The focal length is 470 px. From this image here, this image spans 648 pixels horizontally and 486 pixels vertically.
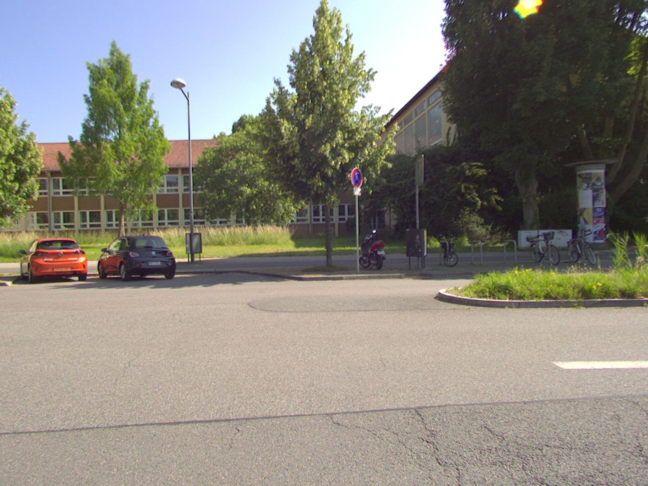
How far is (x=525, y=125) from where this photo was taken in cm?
2292

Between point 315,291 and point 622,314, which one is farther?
point 315,291

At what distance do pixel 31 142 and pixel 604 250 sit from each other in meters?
25.6

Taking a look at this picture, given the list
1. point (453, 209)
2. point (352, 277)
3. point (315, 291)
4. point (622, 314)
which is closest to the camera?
point (622, 314)

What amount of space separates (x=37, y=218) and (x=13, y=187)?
47.6m

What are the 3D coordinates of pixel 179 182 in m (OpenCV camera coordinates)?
(-15.69, -6.38, 49.90)

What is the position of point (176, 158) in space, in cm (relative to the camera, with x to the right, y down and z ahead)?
(-1765, -984, 5508)

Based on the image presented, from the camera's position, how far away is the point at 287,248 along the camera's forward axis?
1146 inches

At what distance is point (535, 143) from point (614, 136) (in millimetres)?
11761

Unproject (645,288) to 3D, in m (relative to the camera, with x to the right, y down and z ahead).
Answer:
(5.19, 0.70, 8.20)

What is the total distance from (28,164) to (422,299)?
47.9ft

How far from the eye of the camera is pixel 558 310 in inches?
308

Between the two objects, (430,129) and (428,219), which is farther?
(430,129)

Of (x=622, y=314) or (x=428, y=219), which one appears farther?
(x=428, y=219)

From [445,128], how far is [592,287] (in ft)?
93.2

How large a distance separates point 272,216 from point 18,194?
2043 cm

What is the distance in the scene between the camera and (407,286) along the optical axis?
11.9 m

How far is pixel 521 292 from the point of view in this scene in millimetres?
8127

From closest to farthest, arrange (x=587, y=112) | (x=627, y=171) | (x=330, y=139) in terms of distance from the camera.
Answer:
(x=330, y=139), (x=587, y=112), (x=627, y=171)

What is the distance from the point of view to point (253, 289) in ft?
38.3

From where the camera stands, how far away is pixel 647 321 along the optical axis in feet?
22.9

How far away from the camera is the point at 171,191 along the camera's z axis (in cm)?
5003

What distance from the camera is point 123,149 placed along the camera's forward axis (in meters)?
30.8
